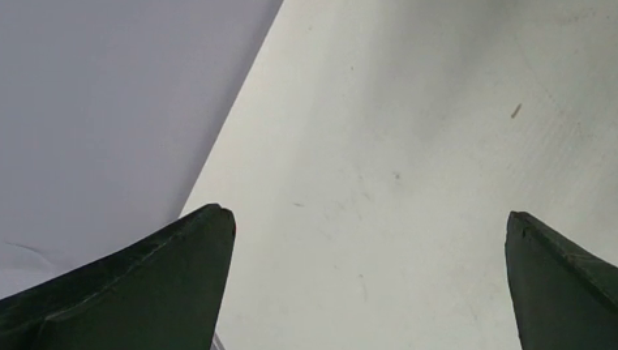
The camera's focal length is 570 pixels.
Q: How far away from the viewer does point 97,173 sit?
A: 688 millimetres.
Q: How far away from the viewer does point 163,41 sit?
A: 638 millimetres.
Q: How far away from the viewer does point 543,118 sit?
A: 394 millimetres.
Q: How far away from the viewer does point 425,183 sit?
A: 469 millimetres.
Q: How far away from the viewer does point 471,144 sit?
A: 440 millimetres.
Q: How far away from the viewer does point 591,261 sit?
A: 96 millimetres.
